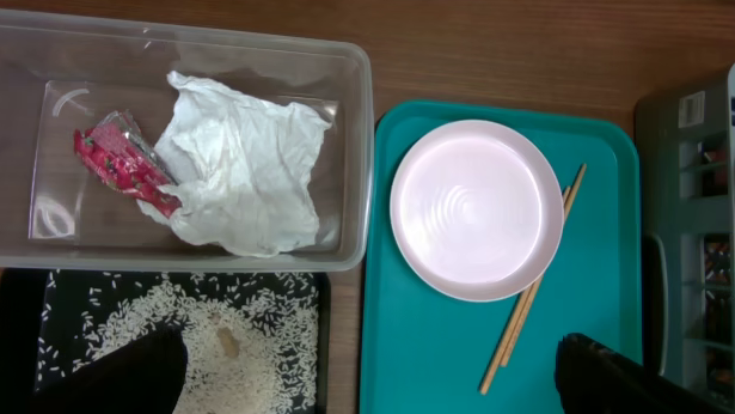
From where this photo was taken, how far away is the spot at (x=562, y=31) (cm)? 46.3 centimetres.
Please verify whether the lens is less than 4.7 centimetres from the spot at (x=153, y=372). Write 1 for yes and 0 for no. 0
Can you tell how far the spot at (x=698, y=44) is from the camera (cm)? 48.6 centimetres.
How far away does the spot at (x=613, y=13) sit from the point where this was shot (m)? 0.476 metres.
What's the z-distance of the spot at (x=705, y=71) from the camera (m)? 0.482 metres.
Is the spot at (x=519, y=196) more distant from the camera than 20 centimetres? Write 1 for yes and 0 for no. 1
